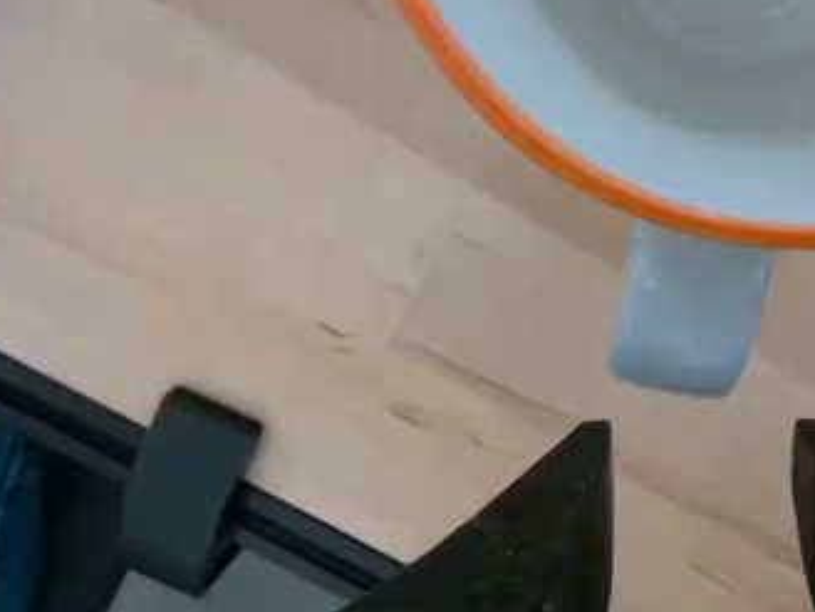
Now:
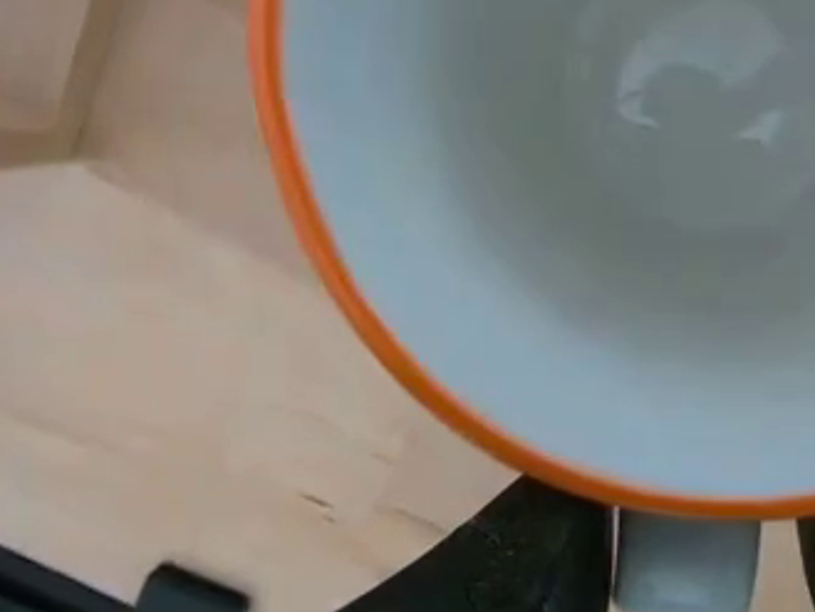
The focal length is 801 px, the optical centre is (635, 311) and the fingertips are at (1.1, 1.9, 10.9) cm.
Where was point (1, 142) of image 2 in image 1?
out of view
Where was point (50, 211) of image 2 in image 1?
[67, 10]
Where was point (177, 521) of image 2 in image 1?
[189, 345]
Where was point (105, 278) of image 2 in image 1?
[124, 87]
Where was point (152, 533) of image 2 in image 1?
[164, 355]
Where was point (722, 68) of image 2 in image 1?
out of view
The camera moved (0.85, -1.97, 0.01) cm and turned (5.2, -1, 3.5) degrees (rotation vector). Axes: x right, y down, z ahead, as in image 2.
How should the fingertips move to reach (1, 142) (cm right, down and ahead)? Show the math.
In image 1: out of view, so can't triangulate
Depth by eye: about 16.1 cm
Right of the camera: about -12.9 cm
Down from the camera: about -3.5 cm
Offset = (right, down, depth) - fingertips = (-12.9, -3.5, 16.1) - (1.1, 1.9, 10.9) = (-14.0, -5.4, 5.2) cm
Is that point where the fingertips would close? no
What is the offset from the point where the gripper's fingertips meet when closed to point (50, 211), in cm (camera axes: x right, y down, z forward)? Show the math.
In image 1: (67, 10)
Lens distortion: small
Without the rotation = (67, 10) rotated by (-5.2, 1, -3.5) degrees = (88, 126)
Parallax in y = 126 - 211 = -85 px
Pixels from centre = 126 - 311 = -185 px
Depth = (focal length * move down - pixels from centre * move ahead) / parallax = (801 * (-1.97) - (-185) * 0.01) / (-85) = (-1577.97 - (-1.85)) / (-85) = -1576.12 / (-85) = 18.5 cm
Right of the camera: about -13.7 cm
Down from the camera: about -2.3 cm
Offset = (right, down, depth) - fingertips = (-13.7, -2.3, 18.5) - (1.1, 1.9, 10.9) = (-14.8, -4.2, 7.6) cm
Is that point where the fingertips would close? no
